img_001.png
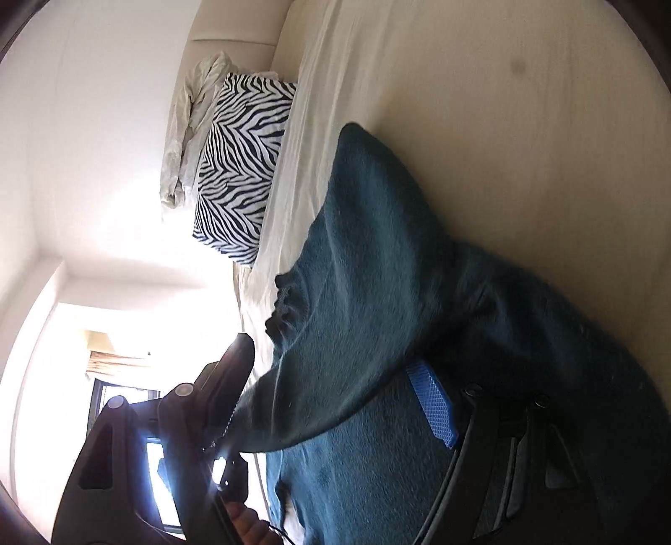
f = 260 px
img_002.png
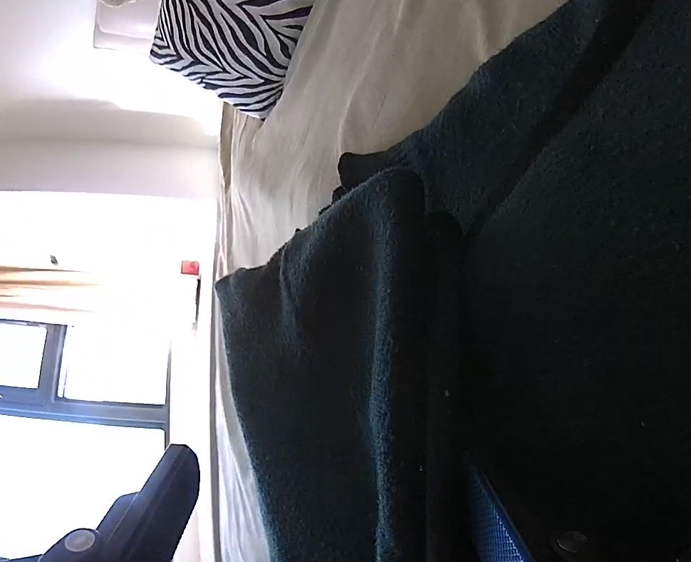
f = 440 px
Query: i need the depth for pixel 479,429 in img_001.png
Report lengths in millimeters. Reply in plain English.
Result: Close to 56 mm.
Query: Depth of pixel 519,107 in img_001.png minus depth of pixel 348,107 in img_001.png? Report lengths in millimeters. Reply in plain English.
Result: Looks like -147 mm.
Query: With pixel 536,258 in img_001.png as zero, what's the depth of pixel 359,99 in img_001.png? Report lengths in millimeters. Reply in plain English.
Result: Pixel 359,99 in img_001.png is 119 mm farther back.
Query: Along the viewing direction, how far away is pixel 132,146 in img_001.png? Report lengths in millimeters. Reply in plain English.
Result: Its depth is about 1364 mm.
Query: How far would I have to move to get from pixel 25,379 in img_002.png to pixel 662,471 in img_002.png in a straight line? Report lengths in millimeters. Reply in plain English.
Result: My estimate is 3167 mm.
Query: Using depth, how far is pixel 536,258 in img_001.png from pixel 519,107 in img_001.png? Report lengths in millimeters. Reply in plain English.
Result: Around 57 mm.
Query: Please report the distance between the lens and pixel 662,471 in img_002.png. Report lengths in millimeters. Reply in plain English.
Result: Pixel 662,471 in img_002.png sits about 70 mm away.
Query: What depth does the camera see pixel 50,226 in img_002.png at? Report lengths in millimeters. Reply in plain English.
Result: Roughly 2126 mm.
